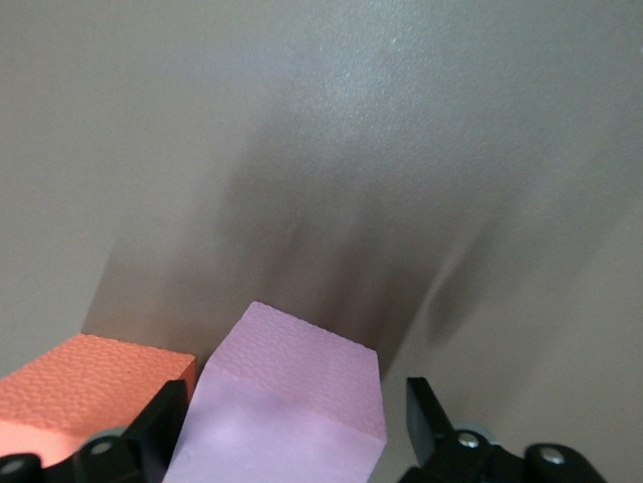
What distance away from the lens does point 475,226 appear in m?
0.154

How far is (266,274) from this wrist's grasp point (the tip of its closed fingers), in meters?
0.049

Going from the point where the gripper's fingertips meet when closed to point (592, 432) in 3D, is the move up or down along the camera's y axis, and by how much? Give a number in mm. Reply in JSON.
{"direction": "down", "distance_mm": 23}

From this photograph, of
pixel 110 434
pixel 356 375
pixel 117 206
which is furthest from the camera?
pixel 117 206

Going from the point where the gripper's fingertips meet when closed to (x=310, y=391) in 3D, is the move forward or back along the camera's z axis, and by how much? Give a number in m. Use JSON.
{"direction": "back", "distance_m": 0.040}

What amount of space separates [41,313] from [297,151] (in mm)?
143

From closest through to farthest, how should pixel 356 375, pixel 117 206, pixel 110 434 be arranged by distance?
pixel 110 434
pixel 356 375
pixel 117 206

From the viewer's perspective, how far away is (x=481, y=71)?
0.141 m

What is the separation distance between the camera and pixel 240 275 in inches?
6.61

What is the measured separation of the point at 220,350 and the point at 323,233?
0.062 meters

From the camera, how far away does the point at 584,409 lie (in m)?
0.167

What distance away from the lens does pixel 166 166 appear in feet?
0.525

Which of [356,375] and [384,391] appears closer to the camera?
[356,375]

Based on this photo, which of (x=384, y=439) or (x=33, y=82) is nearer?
(x=384, y=439)

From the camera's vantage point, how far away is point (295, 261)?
0.164 meters

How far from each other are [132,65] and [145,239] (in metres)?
0.070

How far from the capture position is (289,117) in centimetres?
15.1

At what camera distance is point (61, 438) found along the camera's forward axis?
0.127 metres

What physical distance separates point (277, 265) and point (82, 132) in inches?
3.85

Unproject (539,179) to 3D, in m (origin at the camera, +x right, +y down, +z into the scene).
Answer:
(0.082, -0.024, 0.148)

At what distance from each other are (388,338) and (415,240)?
4.5 centimetres

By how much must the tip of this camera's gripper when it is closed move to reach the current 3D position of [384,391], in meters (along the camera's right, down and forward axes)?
(0.038, 0.007, 0.011)

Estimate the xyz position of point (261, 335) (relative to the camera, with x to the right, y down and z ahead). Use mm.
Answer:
(-23, 34, 144)

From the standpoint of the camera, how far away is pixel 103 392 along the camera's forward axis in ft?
0.482

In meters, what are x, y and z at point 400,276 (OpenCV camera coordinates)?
(0.032, 0.014, 0.162)

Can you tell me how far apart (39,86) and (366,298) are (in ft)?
0.526

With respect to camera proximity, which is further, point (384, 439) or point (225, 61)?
point (225, 61)
